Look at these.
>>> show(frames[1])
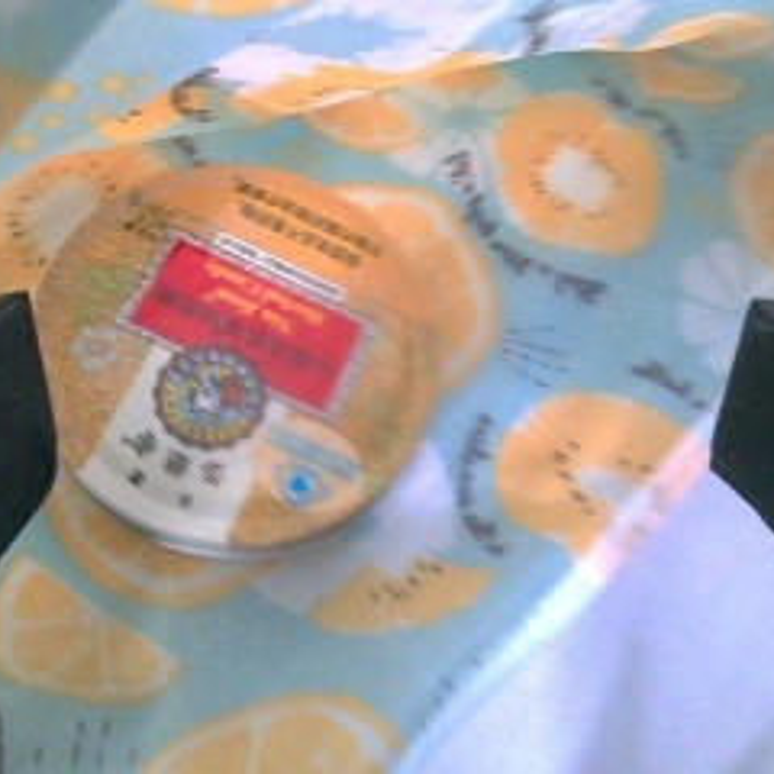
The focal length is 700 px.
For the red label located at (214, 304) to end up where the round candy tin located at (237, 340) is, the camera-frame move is 0.004 m to the right, 0.006 m down and 0.002 m back.
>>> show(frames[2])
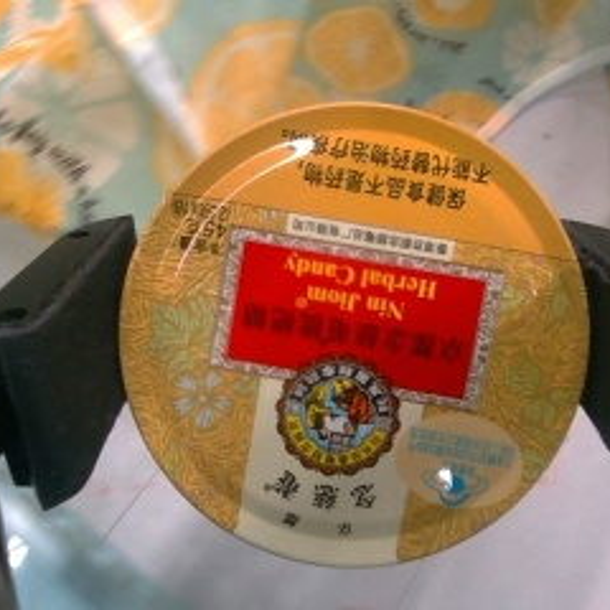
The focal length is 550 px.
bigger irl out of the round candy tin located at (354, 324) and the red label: the round candy tin
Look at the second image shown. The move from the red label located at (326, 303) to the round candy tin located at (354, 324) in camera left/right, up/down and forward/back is 0.004 m to the right, 0.003 m down and 0.000 m forward.
